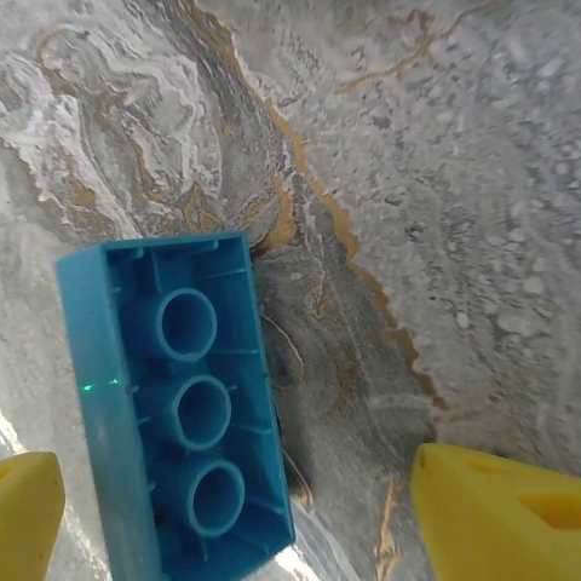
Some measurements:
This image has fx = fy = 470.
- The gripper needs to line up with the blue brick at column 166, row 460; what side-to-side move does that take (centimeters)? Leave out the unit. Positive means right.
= -1.3
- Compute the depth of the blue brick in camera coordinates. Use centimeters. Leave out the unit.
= 8.3
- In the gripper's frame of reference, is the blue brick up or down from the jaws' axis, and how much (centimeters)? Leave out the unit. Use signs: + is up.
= 0.9
